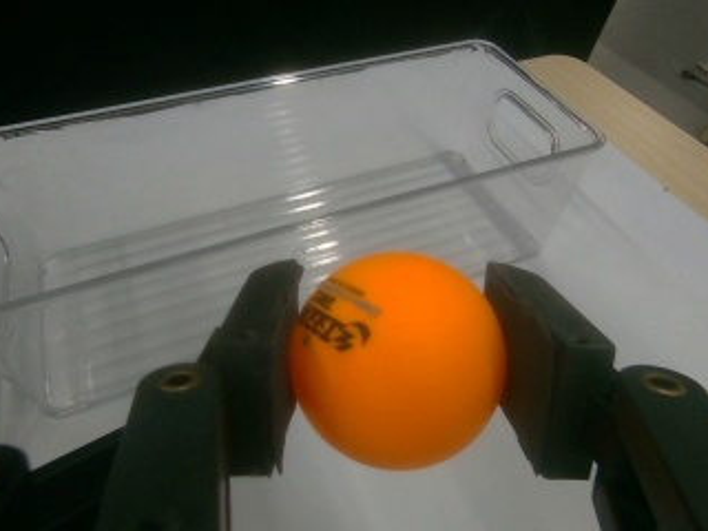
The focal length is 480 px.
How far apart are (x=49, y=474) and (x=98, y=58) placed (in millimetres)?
1174

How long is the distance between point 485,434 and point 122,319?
14.8 cm

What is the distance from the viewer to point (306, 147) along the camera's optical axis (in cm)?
26.2

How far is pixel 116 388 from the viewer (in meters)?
0.202

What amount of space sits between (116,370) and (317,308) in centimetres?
16.1

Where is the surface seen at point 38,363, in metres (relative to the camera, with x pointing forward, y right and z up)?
(0.177, -0.118, -0.037)

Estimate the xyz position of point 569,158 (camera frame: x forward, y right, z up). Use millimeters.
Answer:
(199, 89, 44)

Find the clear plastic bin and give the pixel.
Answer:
[244,211]

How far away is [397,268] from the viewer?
72 mm

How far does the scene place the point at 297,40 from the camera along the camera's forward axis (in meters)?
1.158

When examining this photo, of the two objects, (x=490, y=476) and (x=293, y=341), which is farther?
(x=490, y=476)

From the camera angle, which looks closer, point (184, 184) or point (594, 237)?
point (184, 184)

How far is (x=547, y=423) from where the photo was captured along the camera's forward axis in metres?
0.071

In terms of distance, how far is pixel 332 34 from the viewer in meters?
1.182

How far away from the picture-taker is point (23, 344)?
15.9cm

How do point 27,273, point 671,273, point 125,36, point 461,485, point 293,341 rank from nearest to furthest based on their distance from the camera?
point 293,341 < point 461,485 < point 27,273 < point 671,273 < point 125,36

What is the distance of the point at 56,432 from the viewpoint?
0.623 feet

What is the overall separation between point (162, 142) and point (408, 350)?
7.89 inches

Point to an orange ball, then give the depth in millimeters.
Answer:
(399,357), 63 millimeters
